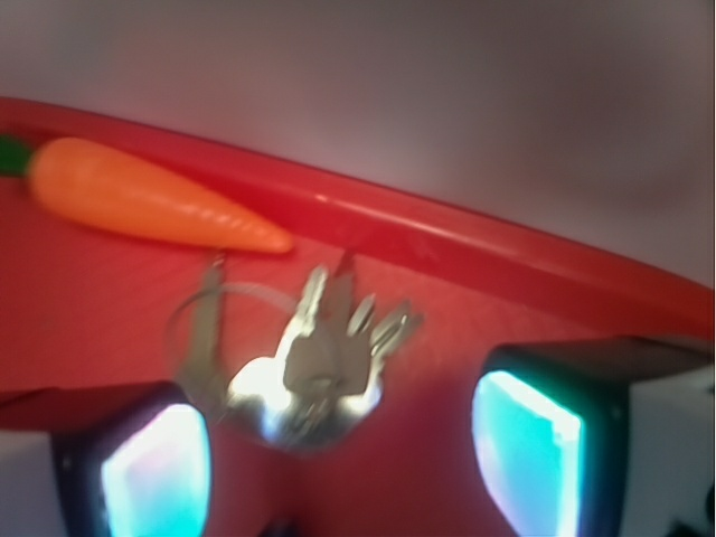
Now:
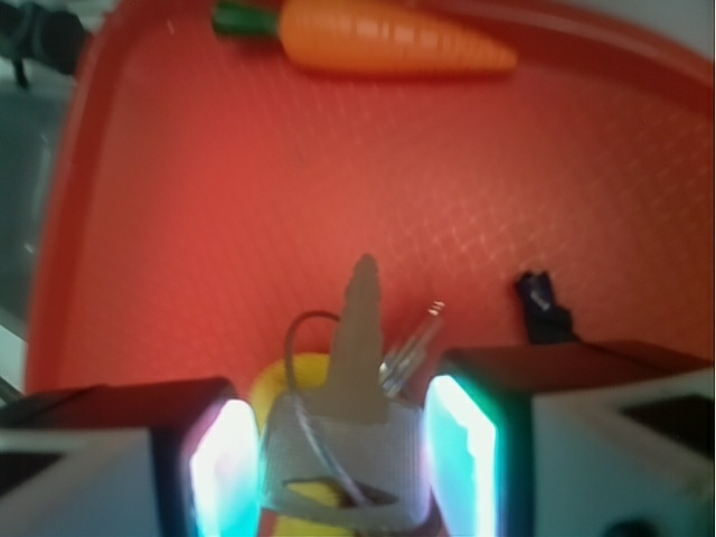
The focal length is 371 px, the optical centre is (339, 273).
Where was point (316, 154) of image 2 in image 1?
[74, 318]
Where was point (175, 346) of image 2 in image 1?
out of view
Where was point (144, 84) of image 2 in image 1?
out of view
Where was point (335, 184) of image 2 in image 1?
[88, 357]
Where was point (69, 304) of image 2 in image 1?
out of view
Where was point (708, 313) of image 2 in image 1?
out of view
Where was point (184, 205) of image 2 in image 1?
out of view
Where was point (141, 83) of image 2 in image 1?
out of view
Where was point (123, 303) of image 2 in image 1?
out of view
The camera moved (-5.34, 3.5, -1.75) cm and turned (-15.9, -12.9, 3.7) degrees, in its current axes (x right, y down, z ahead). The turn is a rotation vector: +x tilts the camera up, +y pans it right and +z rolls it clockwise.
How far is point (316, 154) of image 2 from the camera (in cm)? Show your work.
Match in image 1: (74, 318)
Lens distortion: too large to triangulate
Estimated depth ≈ 16.1 cm
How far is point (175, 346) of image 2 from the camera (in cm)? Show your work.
Match in image 1: out of view, so can't triangulate
Estimated depth ≈ 18.7 cm
